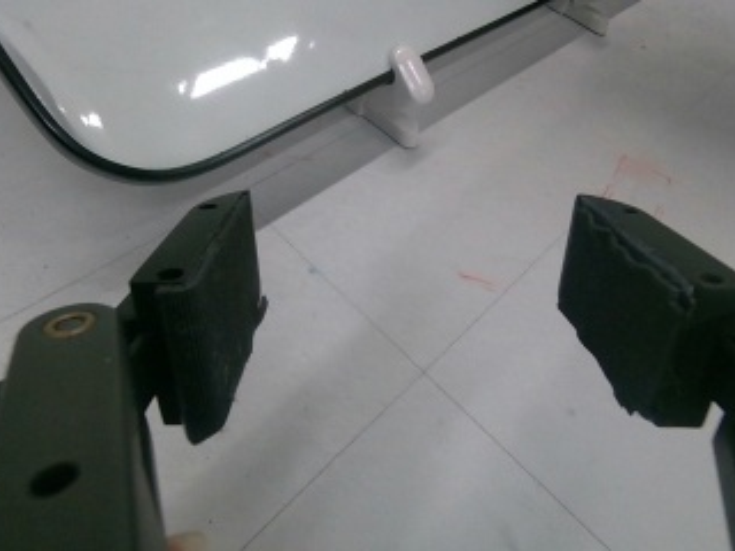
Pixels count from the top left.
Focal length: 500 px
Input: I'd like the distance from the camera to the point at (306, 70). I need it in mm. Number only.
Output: 166
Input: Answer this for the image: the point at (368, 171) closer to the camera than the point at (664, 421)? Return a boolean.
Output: False
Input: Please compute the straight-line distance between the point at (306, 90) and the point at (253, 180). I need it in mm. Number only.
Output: 40
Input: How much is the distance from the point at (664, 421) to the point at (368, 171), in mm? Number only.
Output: 143
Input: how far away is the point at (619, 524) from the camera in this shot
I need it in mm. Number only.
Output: 136
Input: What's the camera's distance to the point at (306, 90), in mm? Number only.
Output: 166
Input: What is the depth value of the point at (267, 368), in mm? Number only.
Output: 147
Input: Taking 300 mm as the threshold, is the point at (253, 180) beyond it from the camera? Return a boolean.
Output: False
